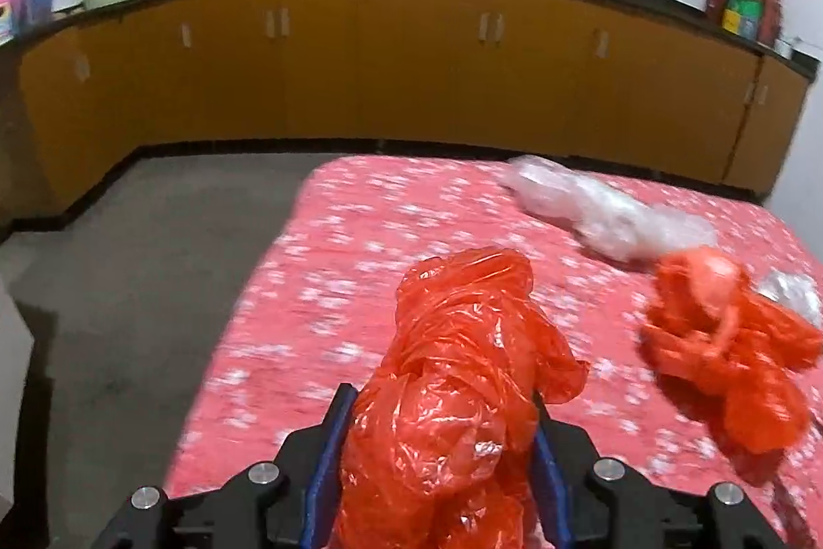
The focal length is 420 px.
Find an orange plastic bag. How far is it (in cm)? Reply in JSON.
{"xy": [445, 419], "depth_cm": 8.5}
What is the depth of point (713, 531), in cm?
5.3
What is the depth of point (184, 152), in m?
1.545
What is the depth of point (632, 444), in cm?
16.6
